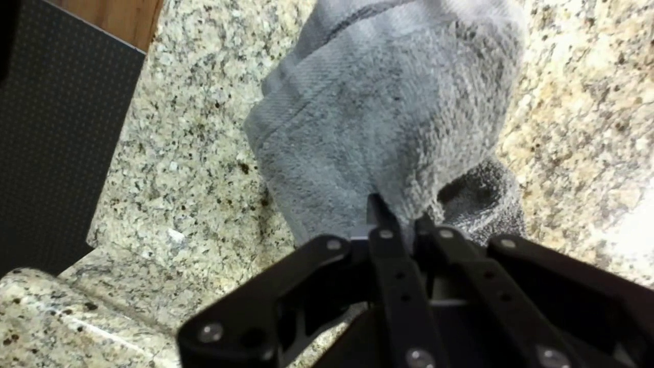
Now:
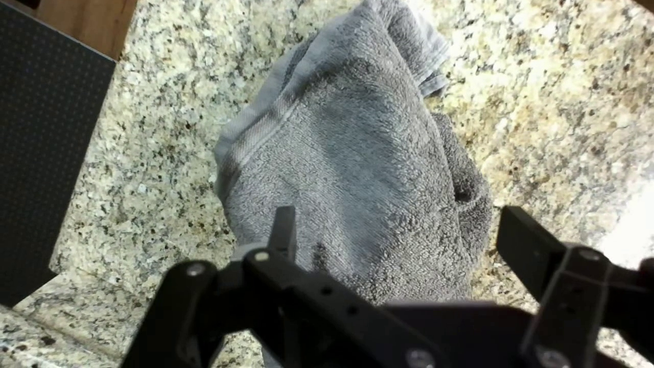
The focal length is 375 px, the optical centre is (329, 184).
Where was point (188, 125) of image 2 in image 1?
[217, 105]
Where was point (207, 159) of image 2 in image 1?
[235, 137]
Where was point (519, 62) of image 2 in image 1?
[544, 38]
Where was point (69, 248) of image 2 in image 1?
[105, 223]
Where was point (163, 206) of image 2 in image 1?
[193, 183]
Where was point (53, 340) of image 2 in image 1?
[95, 306]
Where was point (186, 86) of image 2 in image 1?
[215, 66]
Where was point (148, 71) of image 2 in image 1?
[180, 52]
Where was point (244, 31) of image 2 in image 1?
[272, 11]
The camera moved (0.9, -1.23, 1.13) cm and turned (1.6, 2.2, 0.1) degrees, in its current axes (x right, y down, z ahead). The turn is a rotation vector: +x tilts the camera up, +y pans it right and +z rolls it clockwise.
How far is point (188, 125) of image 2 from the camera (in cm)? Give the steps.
Match in image 1: (217, 105)
Lens distortion: small
With the camera's turn undone = (217, 105) rotated by (-1.6, -2.2, -0.1) degrees = (202, 115)
Disparity in x = 202 - 188 = 14 px
Pixels from centre = 202 - 329 = -127 px
Depth = (focal length · move right - pixels from centre · move ahead) / disparity = (375 · 0.9 - (-127) · 1.13) / 14 = (337.5 - (-143.51)) / 14 = 481.01 / 14 = 34.4 cm
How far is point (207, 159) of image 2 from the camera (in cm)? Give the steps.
Match in image 1: (235, 137)
Lens distortion: small
With the camera's turn undone = (235, 137) rotated by (-1.6, -2.2, -0.1) degrees = (220, 147)
Disparity in x = 220 - 207 = 13 px
Pixels from centre = 220 - 329 = -109 px
Depth = (focal length · move right - pixels from centre · move ahead) / disparity = (375 · 0.9 - (-109) · 1.13) / 13 = (337.5 - (-123.17)) / 13 = 460.67 / 13 = 35.4 cm
